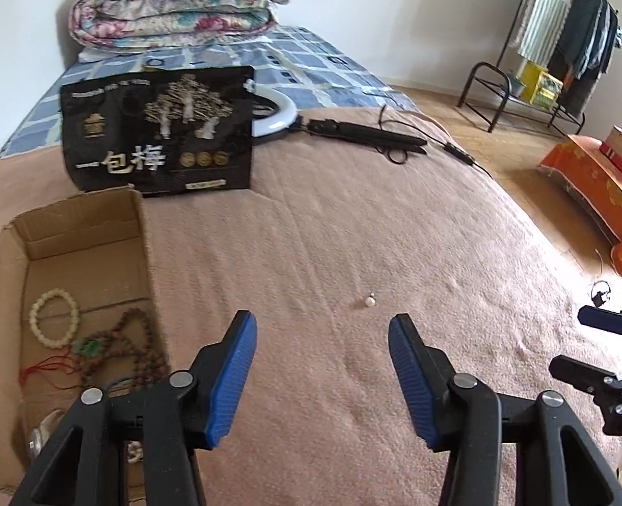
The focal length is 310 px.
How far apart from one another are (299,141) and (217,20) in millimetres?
731

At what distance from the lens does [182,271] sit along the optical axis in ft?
0.95

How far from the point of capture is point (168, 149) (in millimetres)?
317

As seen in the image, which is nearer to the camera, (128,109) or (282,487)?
(282,487)

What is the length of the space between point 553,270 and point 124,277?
22.73 inches

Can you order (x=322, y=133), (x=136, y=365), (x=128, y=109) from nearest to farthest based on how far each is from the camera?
(x=136, y=365) → (x=128, y=109) → (x=322, y=133)

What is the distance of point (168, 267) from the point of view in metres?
0.29

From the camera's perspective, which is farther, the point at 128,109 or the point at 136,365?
the point at 128,109

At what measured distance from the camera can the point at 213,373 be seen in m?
0.08

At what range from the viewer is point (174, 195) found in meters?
0.36

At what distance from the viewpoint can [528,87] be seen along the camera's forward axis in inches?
60.64

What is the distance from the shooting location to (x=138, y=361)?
0.705 feet

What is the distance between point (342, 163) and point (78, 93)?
14.68 inches

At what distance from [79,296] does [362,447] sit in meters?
0.29

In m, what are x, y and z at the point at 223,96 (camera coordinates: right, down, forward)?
(-0.096, -0.169, 0.304)

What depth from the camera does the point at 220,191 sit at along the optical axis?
372mm

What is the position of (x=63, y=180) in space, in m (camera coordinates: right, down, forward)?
(-0.352, -0.097, 0.334)
